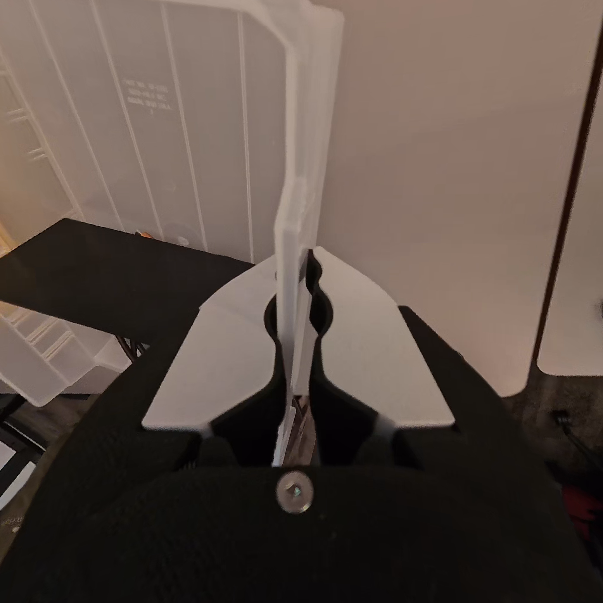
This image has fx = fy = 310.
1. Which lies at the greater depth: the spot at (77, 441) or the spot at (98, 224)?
the spot at (98, 224)
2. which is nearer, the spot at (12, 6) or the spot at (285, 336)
the spot at (285, 336)
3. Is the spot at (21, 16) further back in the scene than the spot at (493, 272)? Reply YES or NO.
NO
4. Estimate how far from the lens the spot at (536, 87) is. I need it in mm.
169 millimeters
